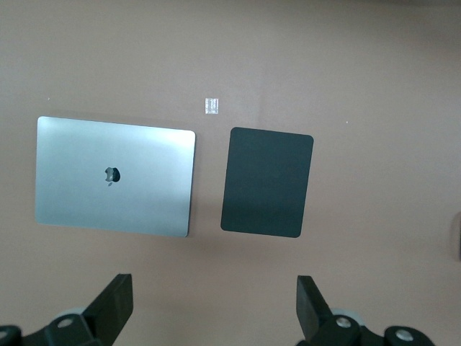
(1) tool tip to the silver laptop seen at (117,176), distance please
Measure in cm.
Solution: The silver laptop seen at (117,176) is located 43.7 centimetres from the end effector's fingertips.
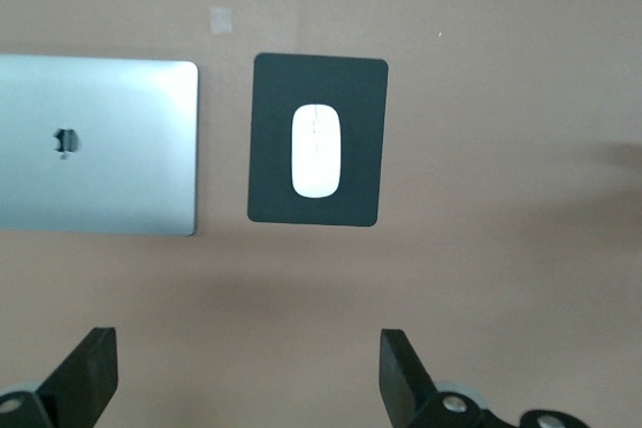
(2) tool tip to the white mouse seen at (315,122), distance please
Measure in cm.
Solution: The white mouse seen at (315,122) is located 39.8 centimetres from the end effector's fingertips.
